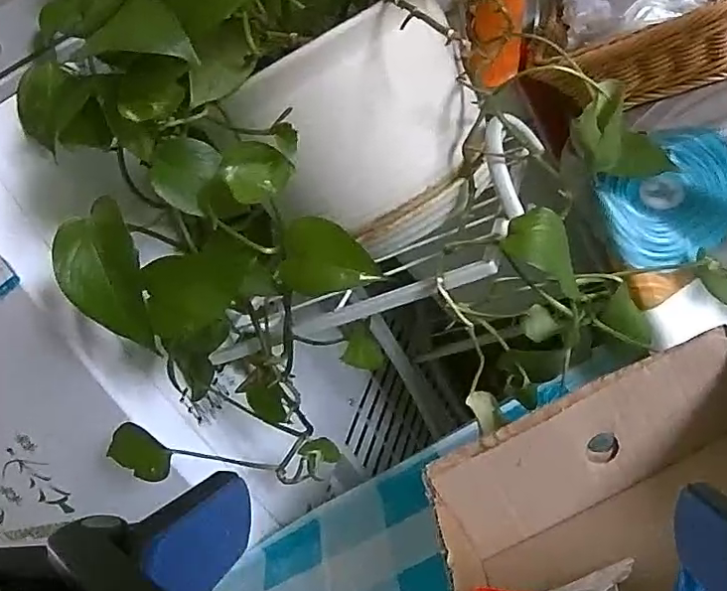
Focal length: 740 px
(1) Which one's further back, the spot at pixel (93,357) or the spot at pixel (534,428)?
Solution: spot at pixel (93,357)
(2) For this image, determine the depth of the spot at pixel (662,112). (Unit: inches) A rough figure will do.
Solution: 19
(3) How far apart are the spot at pixel (261,392) and the spot at pixel (128,434) in real space, point to point? (Unit: inches) A rough figure will do.
Solution: 7
(4) What's the camera depth reading for the spot at pixel (233,572)? (Unit: inches) A rough figure will do.
Solution: 23
(5) Does the gap between the lens and the spot at pixel (128,434) exceed 40 inches?
Solution: no
(6) Estimate the camera's range to the spot at pixel (261,392). (Unit: inches) A rough figure will do.
Solution: 25
(7) What distance is there between the spot at pixel (233,572) and the spot at pixel (534,428)? (Unit: inches) A rough figure will do.
Solution: 12
